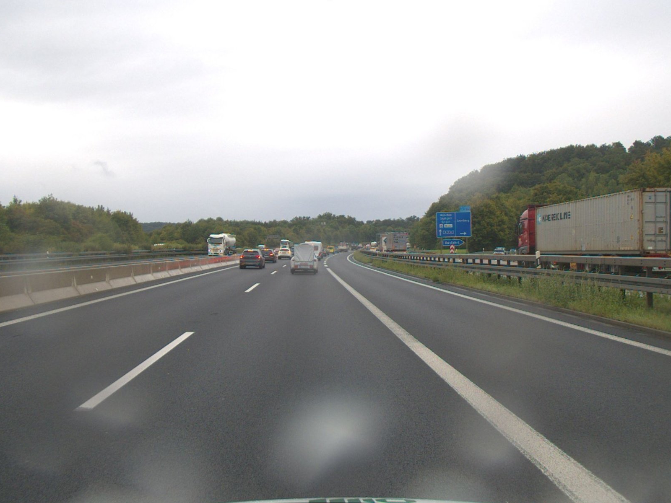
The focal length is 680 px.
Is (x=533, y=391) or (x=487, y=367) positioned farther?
(x=487, y=367)

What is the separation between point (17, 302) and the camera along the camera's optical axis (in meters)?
16.4

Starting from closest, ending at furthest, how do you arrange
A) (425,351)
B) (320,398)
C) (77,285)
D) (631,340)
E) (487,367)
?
1. (320,398)
2. (487,367)
3. (425,351)
4. (631,340)
5. (77,285)

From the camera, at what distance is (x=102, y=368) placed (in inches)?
339

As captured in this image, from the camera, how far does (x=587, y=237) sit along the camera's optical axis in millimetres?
33017

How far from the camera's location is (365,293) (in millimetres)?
24197

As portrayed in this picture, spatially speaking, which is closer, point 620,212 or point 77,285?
point 77,285

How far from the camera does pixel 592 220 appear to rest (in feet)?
106

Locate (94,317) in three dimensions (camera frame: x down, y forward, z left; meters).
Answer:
(1.40, 15.10, 5.39)

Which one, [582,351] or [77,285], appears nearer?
[582,351]

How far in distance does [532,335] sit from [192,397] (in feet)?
25.0

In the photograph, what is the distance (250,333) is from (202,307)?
5711mm

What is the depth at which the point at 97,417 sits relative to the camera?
6.31 meters

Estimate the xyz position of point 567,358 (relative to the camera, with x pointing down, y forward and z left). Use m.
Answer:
(1.47, 9.82, -3.35)

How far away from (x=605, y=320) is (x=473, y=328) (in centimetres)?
415

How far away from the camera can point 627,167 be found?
2155 inches

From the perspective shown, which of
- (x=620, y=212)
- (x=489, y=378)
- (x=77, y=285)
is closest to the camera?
(x=489, y=378)

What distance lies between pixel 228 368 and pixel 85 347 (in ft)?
9.93

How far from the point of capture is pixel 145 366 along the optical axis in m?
8.71

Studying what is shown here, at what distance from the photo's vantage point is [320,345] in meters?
10.9

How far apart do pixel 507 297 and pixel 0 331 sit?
1594 centimetres

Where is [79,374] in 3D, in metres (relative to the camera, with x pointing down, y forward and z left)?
(1.43, 8.22, 3.13)

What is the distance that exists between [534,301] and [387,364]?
12.4 metres
